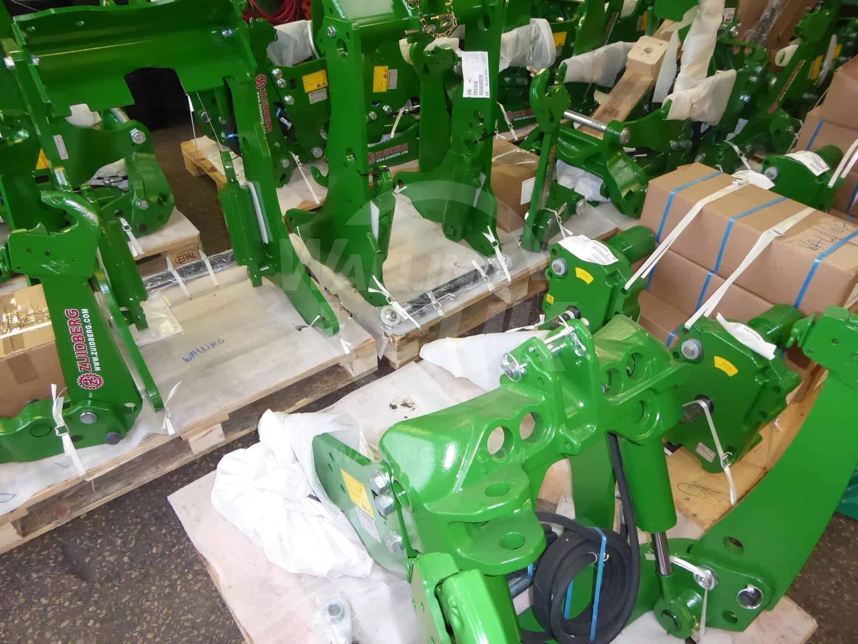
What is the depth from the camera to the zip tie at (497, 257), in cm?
237.7
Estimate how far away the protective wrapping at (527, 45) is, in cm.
312.7
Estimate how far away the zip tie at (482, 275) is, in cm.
233.4
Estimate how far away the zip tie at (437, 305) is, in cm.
219.4
